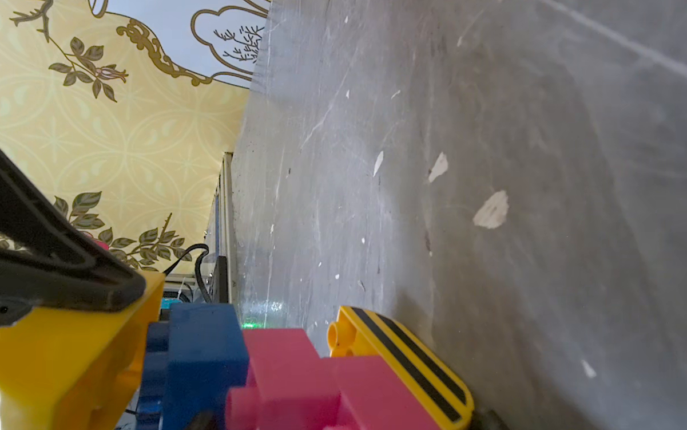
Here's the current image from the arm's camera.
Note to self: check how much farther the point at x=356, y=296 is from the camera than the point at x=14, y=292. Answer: 5cm
